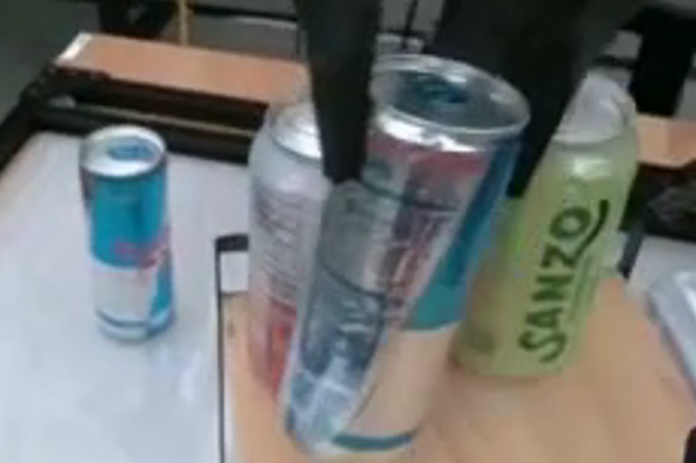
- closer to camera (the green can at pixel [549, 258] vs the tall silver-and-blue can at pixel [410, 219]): The tall silver-and-blue can.
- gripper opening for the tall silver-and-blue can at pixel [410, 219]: 5.0cm.
